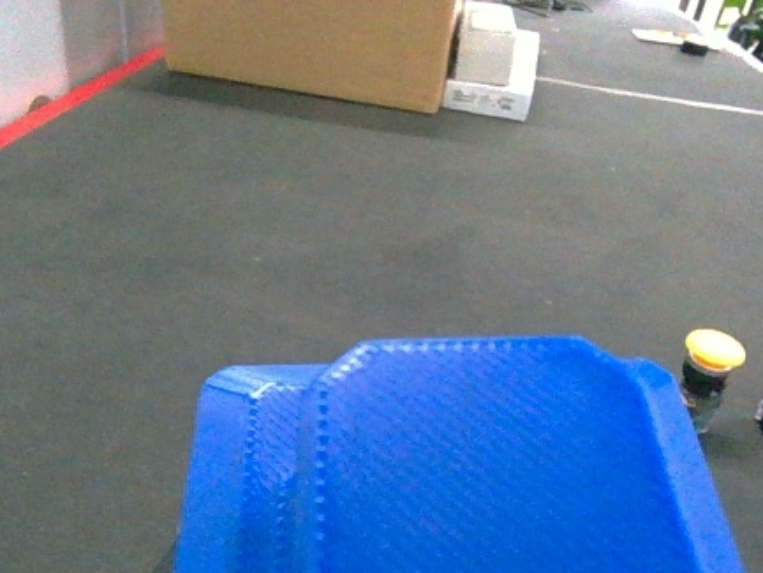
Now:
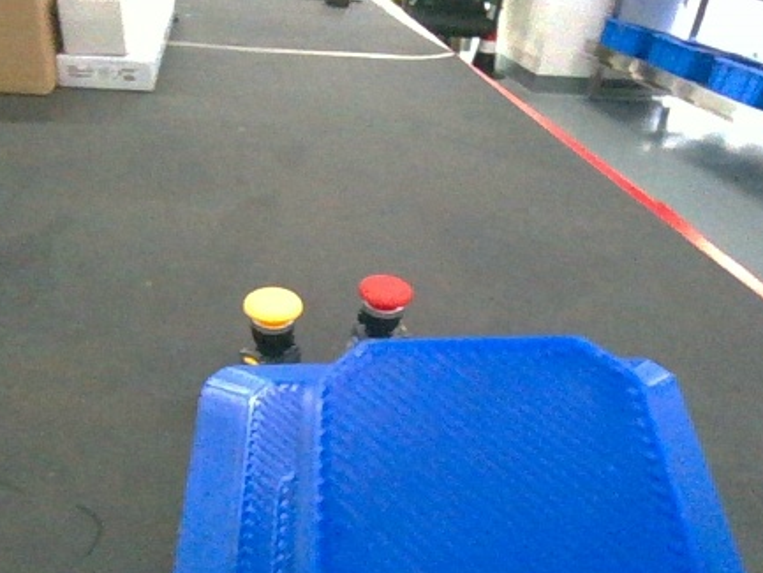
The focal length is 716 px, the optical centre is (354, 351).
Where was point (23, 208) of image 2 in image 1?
[430, 214]
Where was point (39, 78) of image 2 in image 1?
[430, 99]
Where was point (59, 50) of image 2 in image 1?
[449, 75]
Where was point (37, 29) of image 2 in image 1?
[441, 55]
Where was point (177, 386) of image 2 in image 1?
hidden
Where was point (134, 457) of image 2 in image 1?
hidden
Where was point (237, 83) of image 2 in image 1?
[603, 123]
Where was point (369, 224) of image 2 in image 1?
[756, 283]
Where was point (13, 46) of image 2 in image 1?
[419, 69]
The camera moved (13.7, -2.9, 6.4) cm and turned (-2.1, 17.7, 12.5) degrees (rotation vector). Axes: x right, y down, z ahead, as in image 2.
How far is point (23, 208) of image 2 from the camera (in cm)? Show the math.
Match in image 1: (430, 214)
Lens distortion: small
Corrected for the turn = (430, 214) rotated by (2.1, -17.7, -12.5) degrees = (172, 194)
Shift in x = 172 − 23 = 149 px
Pixels from centre = 172 − 354 = -182 px
Depth = (focal length × move right − pixels from centre × move ahead) / shift = (716 × 13.7 − (-182) × 6.4) / 149 = (9809.2 − (-1164.8)) / 149 = 10974 / 149 = 73.7 cm
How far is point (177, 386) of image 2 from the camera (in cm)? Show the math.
Match in image 1: hidden, so can't triangulate
Estimated depth ≈ 52.0 cm
